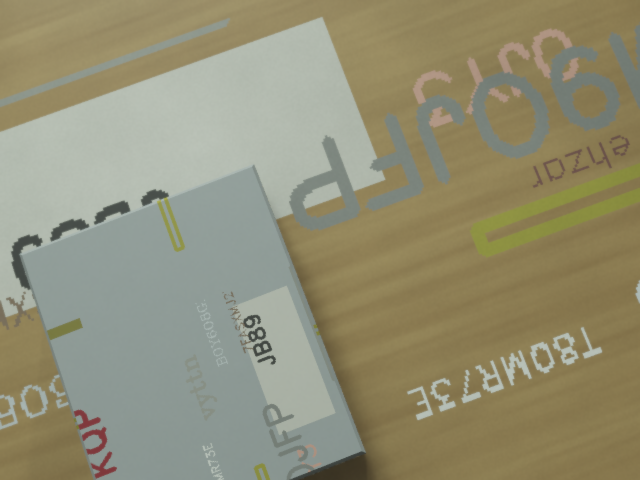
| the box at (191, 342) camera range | 28 cm |
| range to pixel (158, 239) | 28 cm |
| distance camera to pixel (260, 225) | 28 cm |
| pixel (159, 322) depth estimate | 28 cm |
